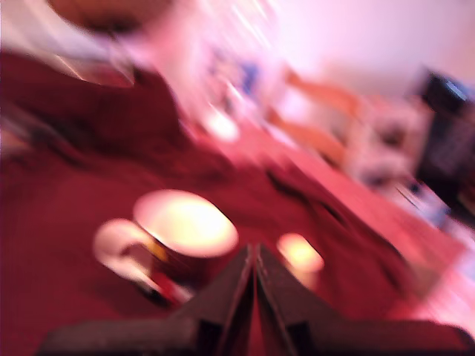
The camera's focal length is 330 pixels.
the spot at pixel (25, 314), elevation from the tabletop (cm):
0.0
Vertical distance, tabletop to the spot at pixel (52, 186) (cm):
0.0
